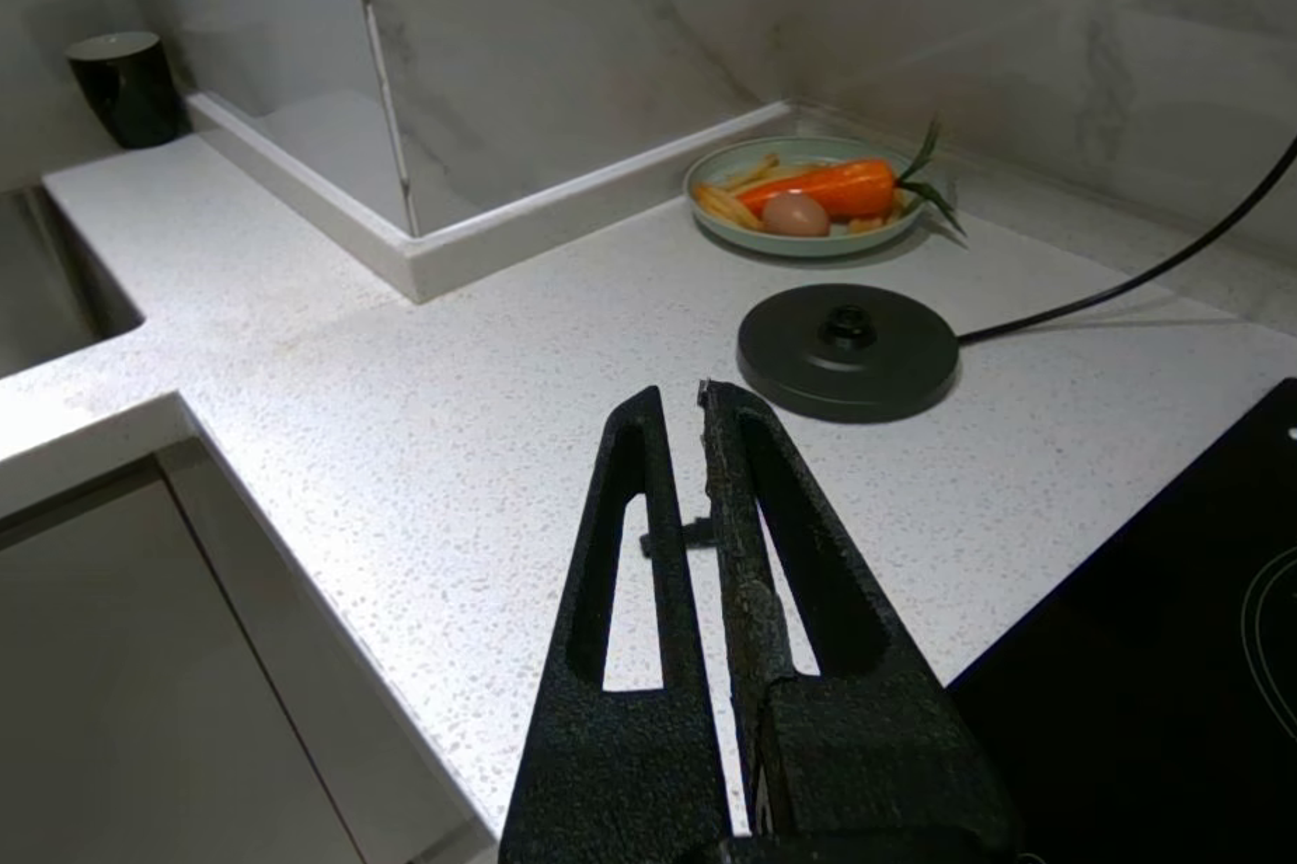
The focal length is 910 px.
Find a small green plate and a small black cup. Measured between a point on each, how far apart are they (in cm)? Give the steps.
Small green plate: at (799, 149), depth ≈ 81.6 cm
Small black cup: at (121, 61), depth ≈ 89.7 cm
Difference across the image ≈ 67.0 cm
Depth difference = 89.7 − 81.6 = 8.1 cm
Straight-line distance = √(difference across the image² + depth difference²) = √(67.0² + 8.1²) = 67.5 cm
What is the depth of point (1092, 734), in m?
0.377
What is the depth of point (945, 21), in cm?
70.3
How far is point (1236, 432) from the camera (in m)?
0.515
